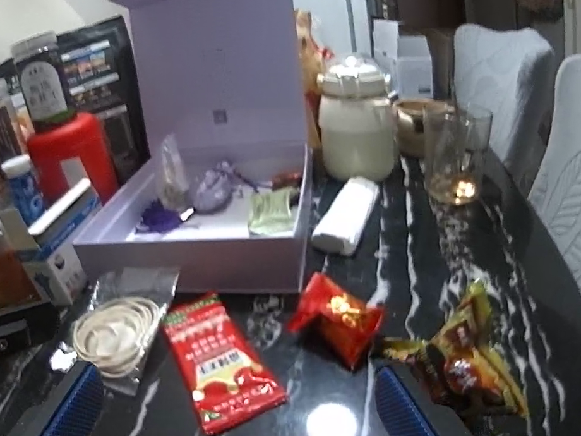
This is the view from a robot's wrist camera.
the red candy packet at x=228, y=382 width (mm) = 55
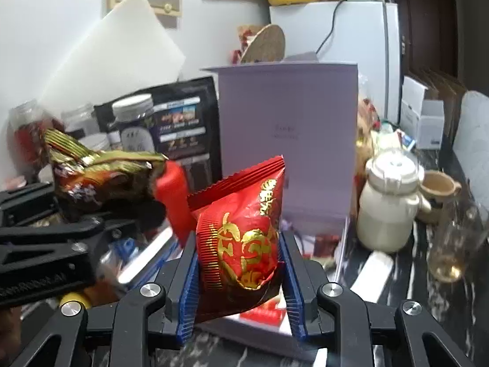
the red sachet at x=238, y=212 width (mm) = 32
